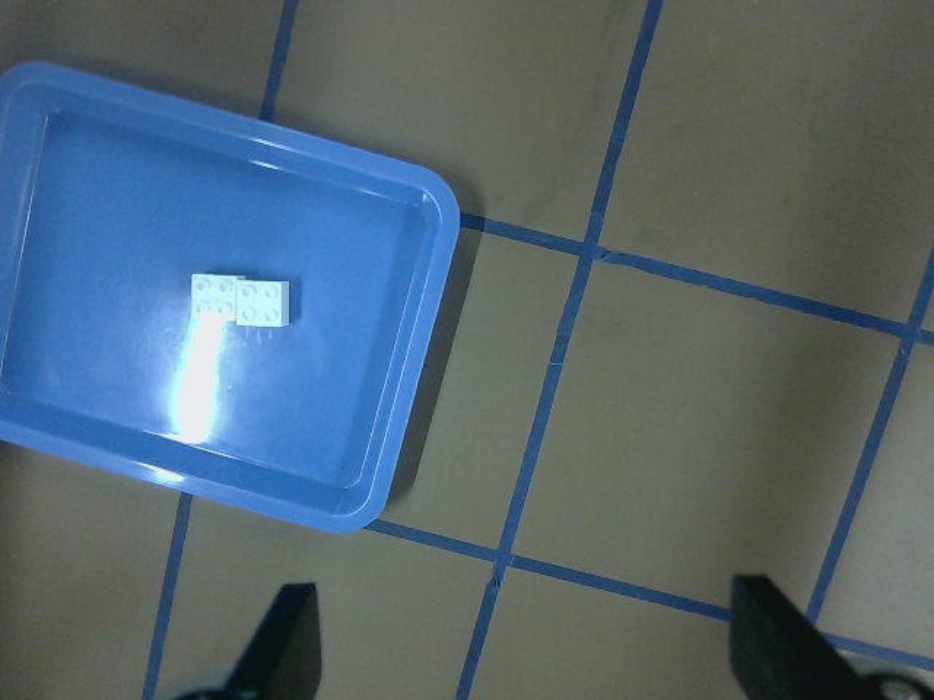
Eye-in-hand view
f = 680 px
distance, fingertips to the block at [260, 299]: 36.6 cm
